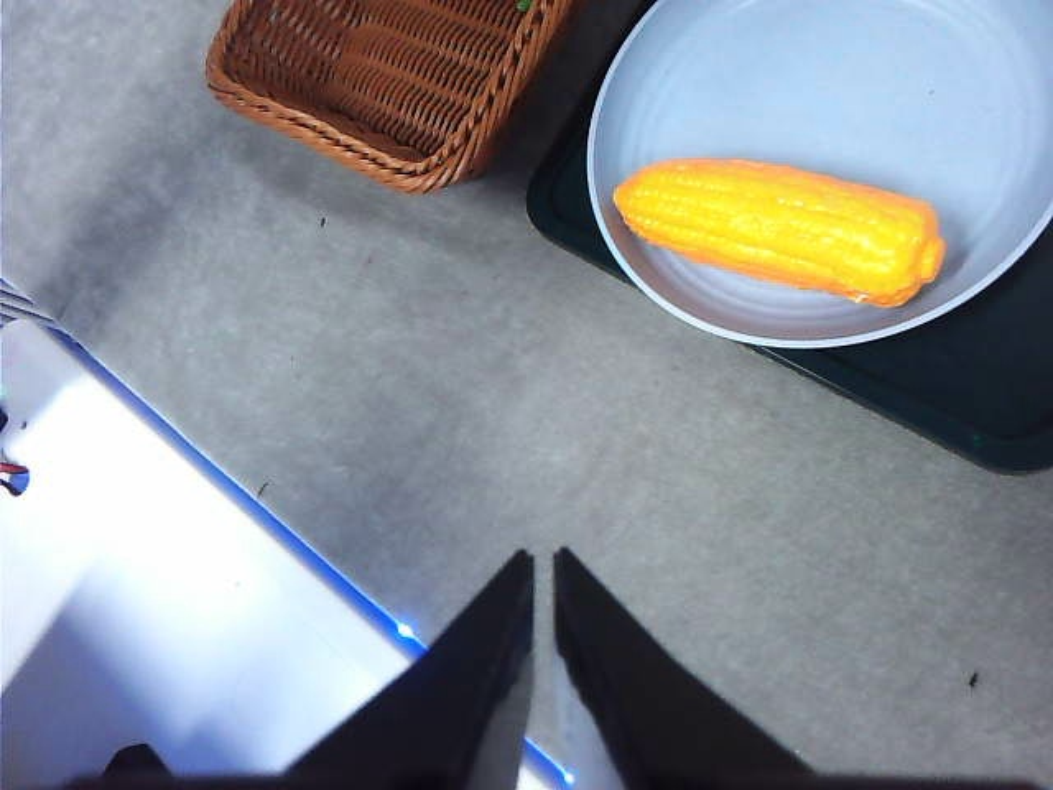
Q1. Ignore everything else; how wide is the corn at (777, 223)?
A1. 4.5 cm.

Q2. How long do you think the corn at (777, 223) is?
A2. 13.3 cm.

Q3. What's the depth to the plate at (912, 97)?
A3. 32.4 cm.

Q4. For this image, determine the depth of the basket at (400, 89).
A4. 42.7 cm.

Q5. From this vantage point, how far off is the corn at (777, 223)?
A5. 29.4 cm.

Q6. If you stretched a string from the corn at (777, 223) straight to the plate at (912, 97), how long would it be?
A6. 9.6 cm.

